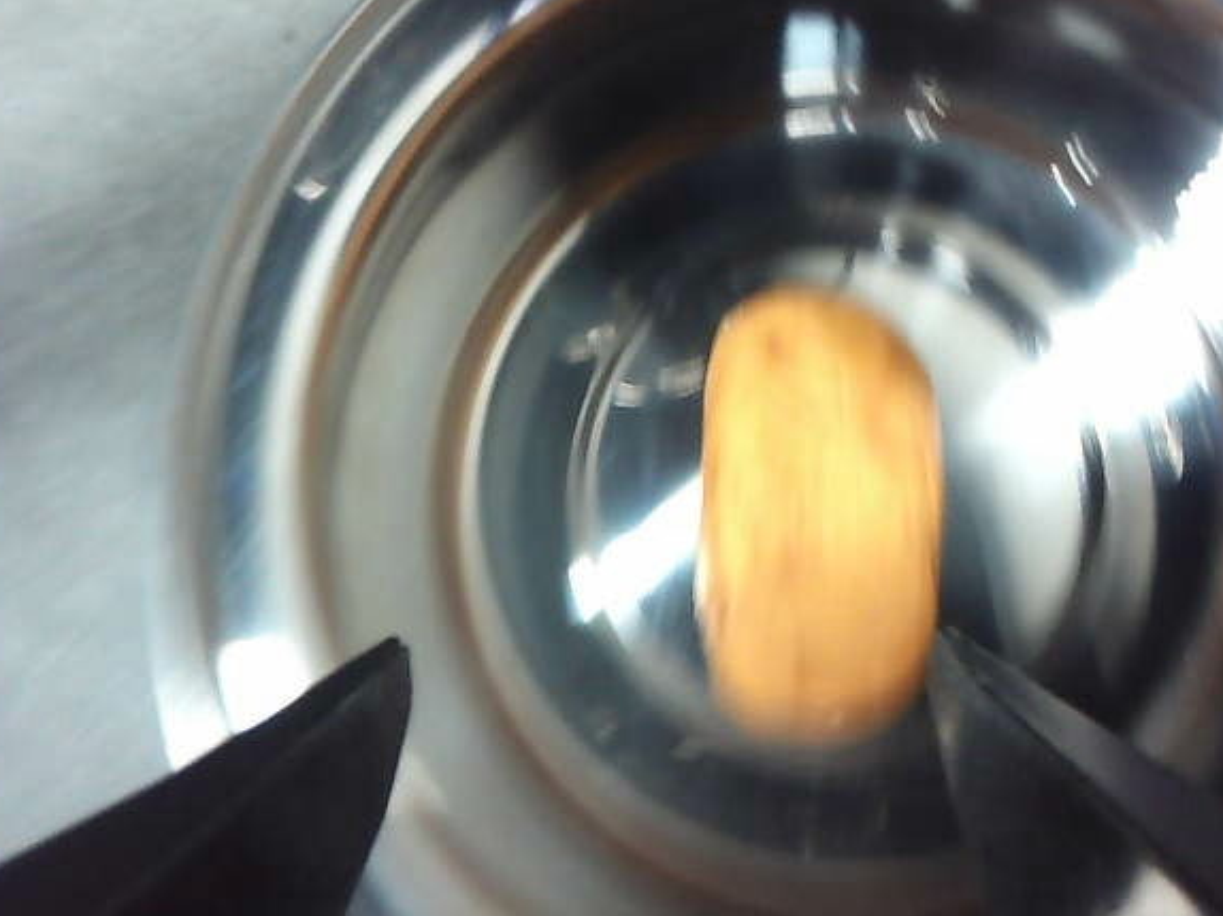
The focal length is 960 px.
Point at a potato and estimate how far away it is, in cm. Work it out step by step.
Location: (821, 510)
Endpoints: (702, 511), (943, 521)
Size in pixels = √((943 − 702)² + (521 − 511)²) = 241 px
Actual size ≈ 4.7 cm
Distance = focal length × actual size ÷ size in pixels = 960 × 4.7 ÷ 241 = 18.7 cm
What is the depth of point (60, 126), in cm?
33.0
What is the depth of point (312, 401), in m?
0.178
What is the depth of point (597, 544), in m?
0.235
